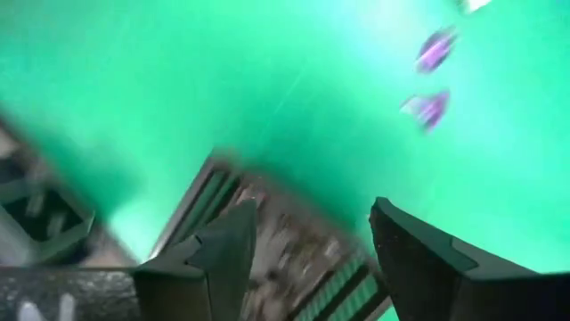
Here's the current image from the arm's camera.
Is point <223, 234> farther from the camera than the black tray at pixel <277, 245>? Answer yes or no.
no
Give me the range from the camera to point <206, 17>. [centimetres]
17.1cm, roughly.
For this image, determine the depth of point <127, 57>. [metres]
0.182m, roughly.
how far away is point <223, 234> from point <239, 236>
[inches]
I'd say 0.3in.
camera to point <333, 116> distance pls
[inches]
6.8in, roughly.
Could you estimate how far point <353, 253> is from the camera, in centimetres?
Point <353, 253> sits about 18.8cm away.
